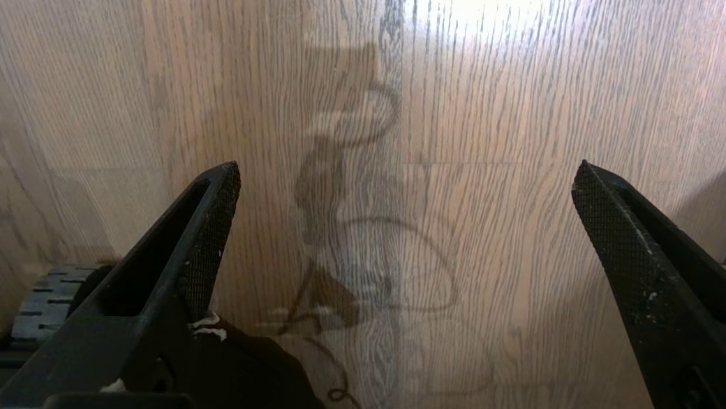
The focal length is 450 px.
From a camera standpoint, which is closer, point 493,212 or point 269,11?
point 269,11

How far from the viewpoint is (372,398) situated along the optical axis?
0.609 m

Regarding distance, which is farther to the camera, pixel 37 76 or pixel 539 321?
pixel 539 321

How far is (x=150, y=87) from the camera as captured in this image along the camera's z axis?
17.41 inches

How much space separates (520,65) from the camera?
16.59 inches

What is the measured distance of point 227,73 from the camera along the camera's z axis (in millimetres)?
434

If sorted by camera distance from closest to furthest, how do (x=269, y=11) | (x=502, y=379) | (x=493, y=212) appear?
(x=269, y=11), (x=493, y=212), (x=502, y=379)

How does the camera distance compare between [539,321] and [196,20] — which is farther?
[539,321]

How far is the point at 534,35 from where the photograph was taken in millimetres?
411

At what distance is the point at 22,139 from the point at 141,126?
131mm

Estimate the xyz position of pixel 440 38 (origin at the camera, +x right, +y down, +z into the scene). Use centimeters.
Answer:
(7.1, -15.5, 41.4)

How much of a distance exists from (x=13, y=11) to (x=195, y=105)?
0.180 meters

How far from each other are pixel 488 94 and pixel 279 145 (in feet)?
0.704

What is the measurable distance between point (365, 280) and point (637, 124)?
0.332m

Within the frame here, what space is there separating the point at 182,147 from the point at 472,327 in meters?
0.392

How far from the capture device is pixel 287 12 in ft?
1.342

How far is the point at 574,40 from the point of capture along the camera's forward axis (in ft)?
1.348

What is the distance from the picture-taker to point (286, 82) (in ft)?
1.429

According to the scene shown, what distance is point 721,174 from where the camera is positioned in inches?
18.17

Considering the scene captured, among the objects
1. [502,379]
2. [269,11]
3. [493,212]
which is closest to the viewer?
[269,11]

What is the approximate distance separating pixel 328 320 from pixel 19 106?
40.1 cm

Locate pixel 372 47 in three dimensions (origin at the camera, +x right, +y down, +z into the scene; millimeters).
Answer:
(8, -148, 419)

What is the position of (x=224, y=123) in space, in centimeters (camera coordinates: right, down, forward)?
(-14.1, -8.3, 45.5)
